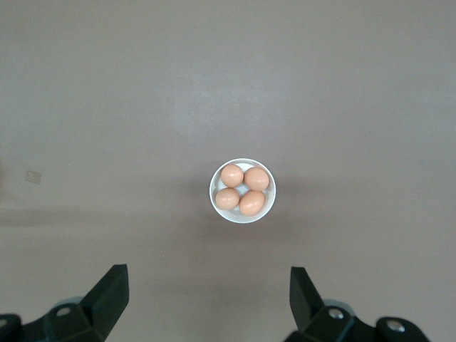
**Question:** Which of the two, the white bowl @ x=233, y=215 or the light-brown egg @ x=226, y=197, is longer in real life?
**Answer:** the white bowl

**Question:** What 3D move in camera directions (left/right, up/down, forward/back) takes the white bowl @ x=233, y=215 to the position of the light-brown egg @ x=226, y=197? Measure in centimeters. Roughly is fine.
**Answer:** 1 centimetre to the left; 3 centimetres up; 2 centimetres back

